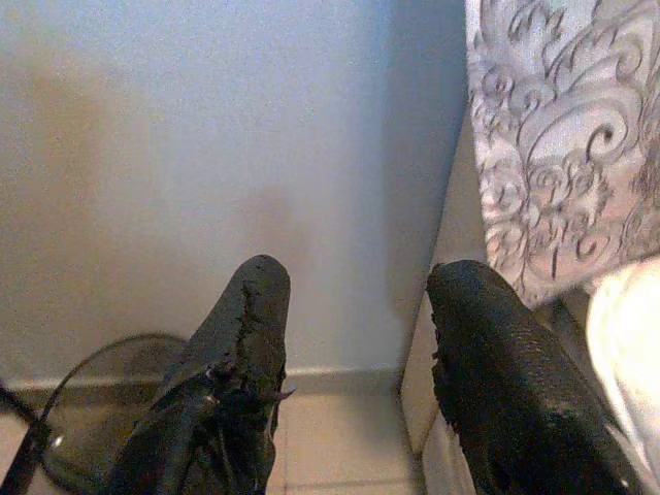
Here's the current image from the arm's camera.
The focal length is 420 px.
**How far away from the viewer does the spot at pixel x=189, y=88 sit (inches)? Leave out the unit.**
16.9

**whats closer to the camera the spot at pixel x=554, y=215 or the spot at pixel x=196, y=58**
spot at pixel x=554, y=215

**What's the distance to the spot at pixel x=623, y=220 from the camera position (inches)? Leave out the unit.**
11.3

**Could you estimate how far the spot at pixel x=140, y=231 is from the camera (inches)? Leave out the unit.**
21.7

**Who's farther from the camera here, the spot at pixel x=276, y=360 or the spot at pixel x=336, y=41?**
spot at pixel x=336, y=41

**Quick check: how far is the spot at pixel x=623, y=220 from the spot at pixel x=276, y=360 (inches)? Leave out the unit.**
11.9

